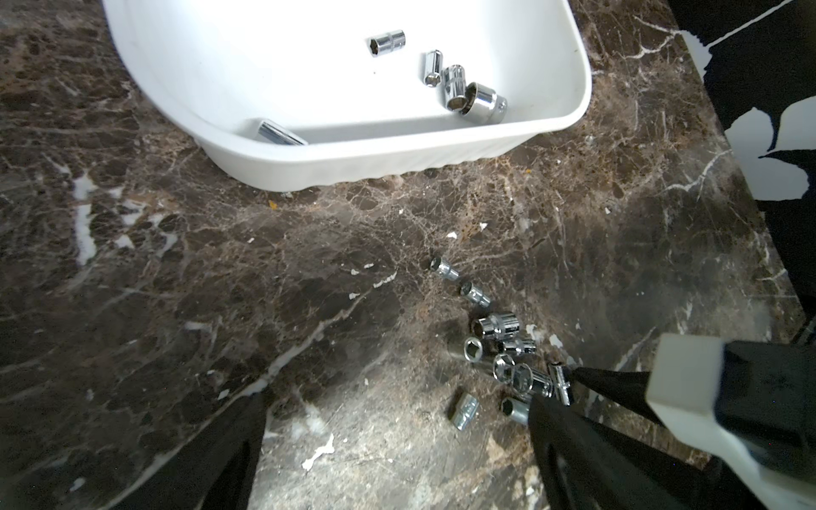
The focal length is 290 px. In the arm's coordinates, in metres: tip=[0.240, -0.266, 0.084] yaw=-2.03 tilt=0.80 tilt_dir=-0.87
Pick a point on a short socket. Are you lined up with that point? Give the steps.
Short socket: pixel (463, 410)
Where the gripper would land if lowered straight down: (353, 377)
Gap right in the picture: about 0.065 m
Gap up in the picture: about -0.020 m
Picture right, in the arm's axes = (cos(yaw), sin(yaw)) = (cos(-2.03), sin(-2.03)) = (-0.443, -0.896)
Picture up, in the arm's axes = (-sin(yaw), cos(yaw)) = (0.896, -0.443)
Move = gap right * picture right + gap up * picture up = 0.065 * (-0.443, -0.896) + (-0.020) * (0.896, -0.443) = (-0.047, -0.049) m
Goal = tip + move = (0.240, -0.266) + (-0.047, -0.049) = (0.193, -0.315) m
Distance to move = sqrt((-0.047)^2 + (-0.049)^2) = 0.068 m
Lined up (within 0.02 m)? 0.068 >= 0.02, so no
